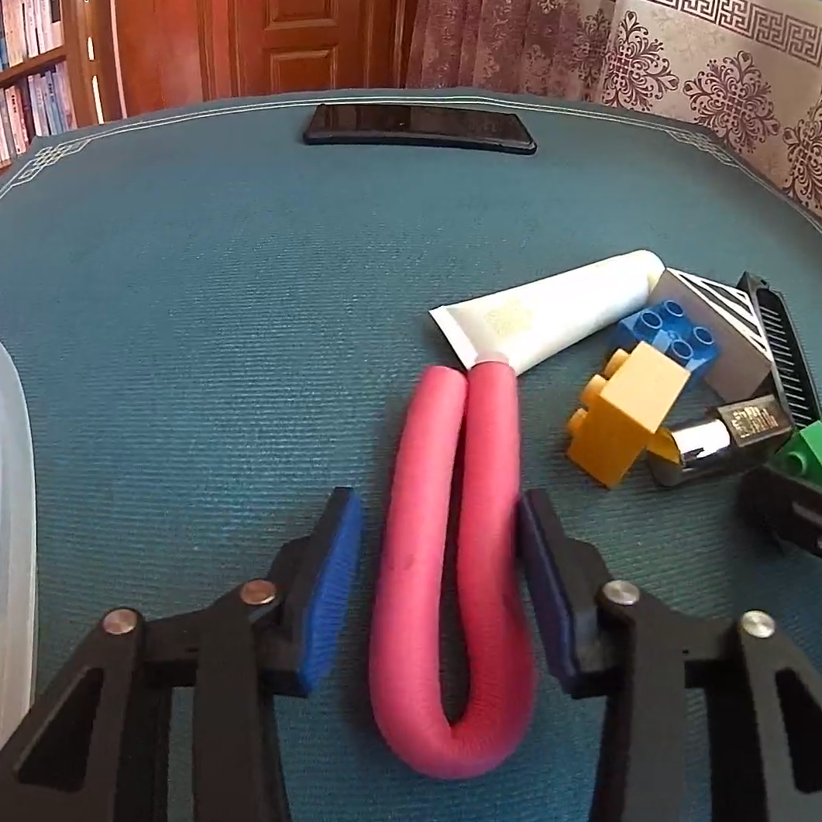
### If this picture were rotated 90 degrees counterclockwise, which of the black phone or the white squeeze tube would be further left?
The black phone.

### If the black phone had been mistakenly moved to exactly where the white squeeze tube is, which way would it need to go back in the image, right or left?
Left.

### Sorting by position in the frame with the lowest in the image listed first, which of the black phone or the white squeeze tube comes first?
The white squeeze tube.

### Quick one: tapping the black phone to move it farther from the white squeeze tube. right or left side, as seen in the image?
Right.

